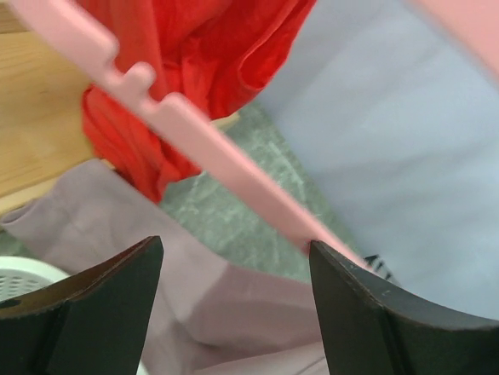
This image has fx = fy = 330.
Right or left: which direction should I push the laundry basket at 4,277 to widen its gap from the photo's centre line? Left
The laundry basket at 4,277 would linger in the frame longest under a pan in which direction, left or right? Left
